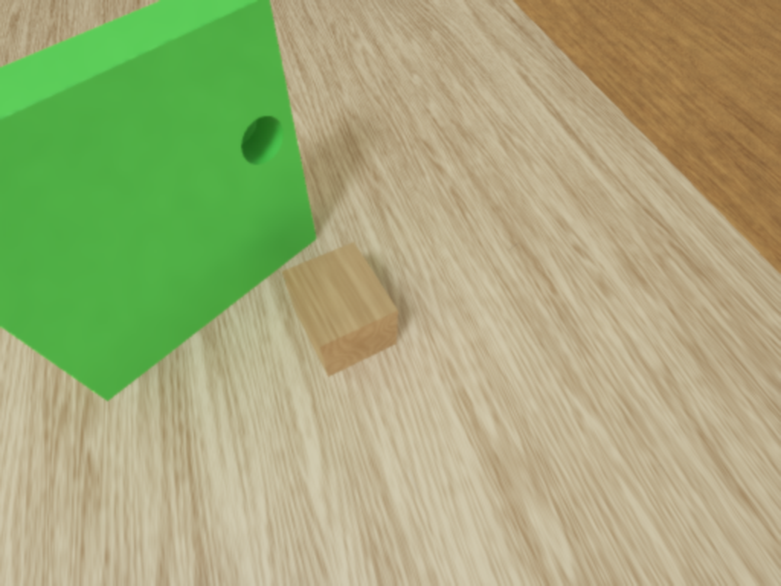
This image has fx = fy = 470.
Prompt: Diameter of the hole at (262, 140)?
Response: 0.026 m

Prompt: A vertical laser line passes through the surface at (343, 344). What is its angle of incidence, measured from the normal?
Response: 89°

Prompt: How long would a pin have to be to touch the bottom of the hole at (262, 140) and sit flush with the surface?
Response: 0.021 m

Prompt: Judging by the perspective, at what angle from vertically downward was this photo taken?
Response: 33°

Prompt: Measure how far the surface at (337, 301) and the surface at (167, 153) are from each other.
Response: 0.105 m

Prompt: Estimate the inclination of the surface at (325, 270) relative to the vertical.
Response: 90°

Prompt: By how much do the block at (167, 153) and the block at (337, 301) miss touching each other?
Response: 0.029 m

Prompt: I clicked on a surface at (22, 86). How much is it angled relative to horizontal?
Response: 0°

